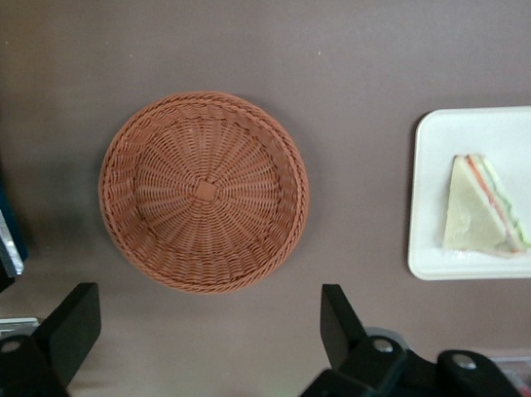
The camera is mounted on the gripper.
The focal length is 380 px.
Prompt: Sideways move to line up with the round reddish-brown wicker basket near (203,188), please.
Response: 1.7 in left

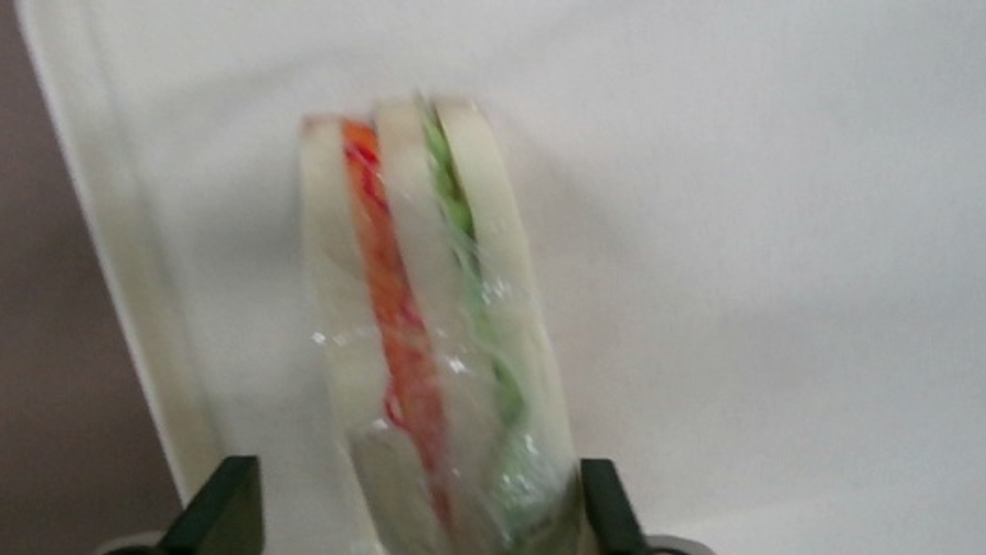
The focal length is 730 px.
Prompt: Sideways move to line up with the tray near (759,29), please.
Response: 3.3 in right

